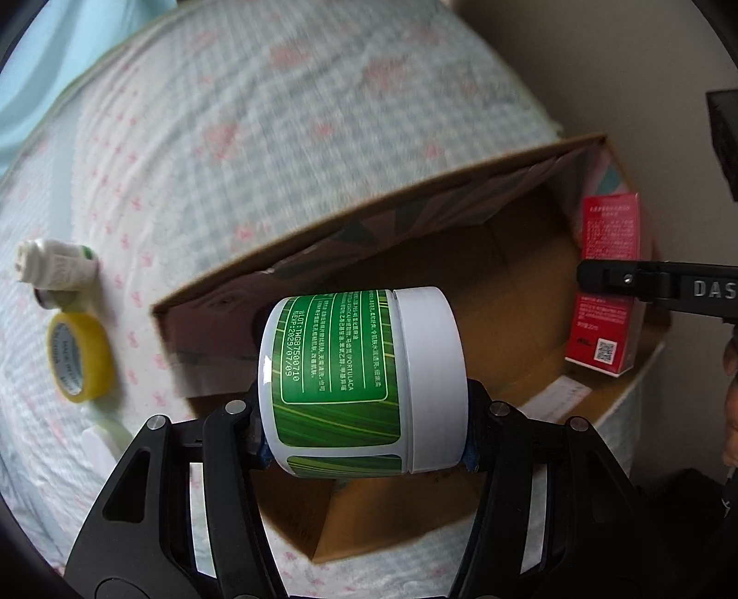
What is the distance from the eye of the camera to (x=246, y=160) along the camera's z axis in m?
0.216

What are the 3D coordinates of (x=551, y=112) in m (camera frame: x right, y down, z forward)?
(0.345, -0.322, 0.380)

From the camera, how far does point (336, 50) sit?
22.9 cm

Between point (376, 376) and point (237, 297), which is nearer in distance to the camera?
point (376, 376)

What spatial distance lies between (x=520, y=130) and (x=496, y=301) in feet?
0.606

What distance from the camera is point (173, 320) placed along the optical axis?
117 millimetres

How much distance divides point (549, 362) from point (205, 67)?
46.7 centimetres

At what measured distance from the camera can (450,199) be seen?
14.3 cm

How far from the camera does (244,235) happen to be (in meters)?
0.214

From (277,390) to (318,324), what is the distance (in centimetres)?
2.4

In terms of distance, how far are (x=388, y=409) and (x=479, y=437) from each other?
0.030m

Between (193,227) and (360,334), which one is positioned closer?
(360,334)

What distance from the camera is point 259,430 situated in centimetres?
7.4

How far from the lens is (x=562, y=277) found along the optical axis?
0.223 meters

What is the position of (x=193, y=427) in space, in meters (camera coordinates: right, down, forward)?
(-0.056, 0.046, 0.069)

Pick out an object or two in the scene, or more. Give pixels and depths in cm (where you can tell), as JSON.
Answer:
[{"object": "white bottle", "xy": [53, 265]}, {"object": "yellow tape roll", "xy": [81, 357]}, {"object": "quilted bed cover", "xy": [277, 115], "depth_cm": 22.0}, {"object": "green label", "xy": [351, 378], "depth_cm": 7.5}, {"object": "open cardboard box", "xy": [323, 240], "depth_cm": 12.6}]

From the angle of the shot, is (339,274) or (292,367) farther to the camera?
(339,274)

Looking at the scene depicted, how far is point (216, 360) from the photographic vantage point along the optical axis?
141 millimetres
